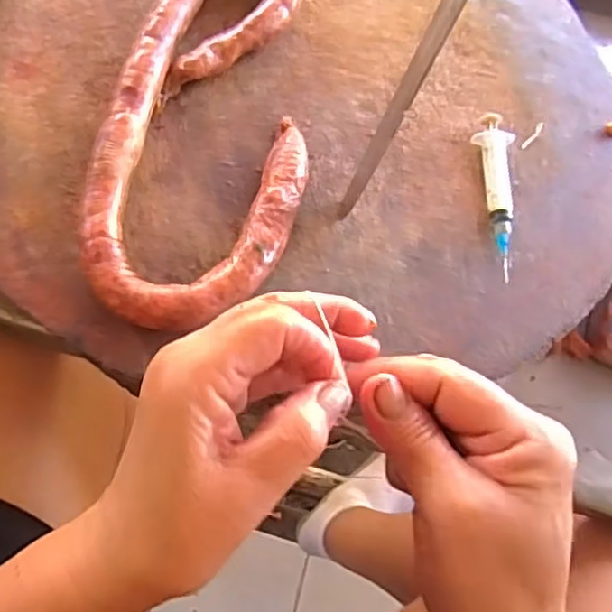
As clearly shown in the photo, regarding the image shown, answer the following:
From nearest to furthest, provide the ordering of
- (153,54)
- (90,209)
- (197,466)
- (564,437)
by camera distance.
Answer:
(197,466), (564,437), (90,209), (153,54)

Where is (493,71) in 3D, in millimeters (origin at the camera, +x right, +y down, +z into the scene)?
(122, -158, 455)

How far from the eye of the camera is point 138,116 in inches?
15.08

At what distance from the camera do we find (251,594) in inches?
39.69

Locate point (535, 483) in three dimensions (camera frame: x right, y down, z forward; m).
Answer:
(0.079, 0.062, 0.248)

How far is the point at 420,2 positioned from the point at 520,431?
33.3cm

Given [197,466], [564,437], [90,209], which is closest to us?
[197,466]

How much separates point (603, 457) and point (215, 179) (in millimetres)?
326

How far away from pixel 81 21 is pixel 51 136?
92 millimetres

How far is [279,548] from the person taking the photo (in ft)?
3.409

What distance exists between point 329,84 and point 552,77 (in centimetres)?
15.2

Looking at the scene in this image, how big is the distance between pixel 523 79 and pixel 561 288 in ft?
0.478

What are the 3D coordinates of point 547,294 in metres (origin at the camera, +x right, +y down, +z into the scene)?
(0.141, -0.008, 0.419)

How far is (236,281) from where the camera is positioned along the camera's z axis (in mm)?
361

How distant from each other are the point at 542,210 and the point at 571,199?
0.94 inches

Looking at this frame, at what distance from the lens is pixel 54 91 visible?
0.400 metres

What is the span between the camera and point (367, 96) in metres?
0.436

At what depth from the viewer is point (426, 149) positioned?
426 mm

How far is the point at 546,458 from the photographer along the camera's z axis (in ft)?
0.820

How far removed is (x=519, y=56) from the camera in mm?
468

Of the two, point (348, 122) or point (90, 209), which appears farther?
point (348, 122)

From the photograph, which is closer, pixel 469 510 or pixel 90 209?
pixel 469 510

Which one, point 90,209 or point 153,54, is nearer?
point 90,209
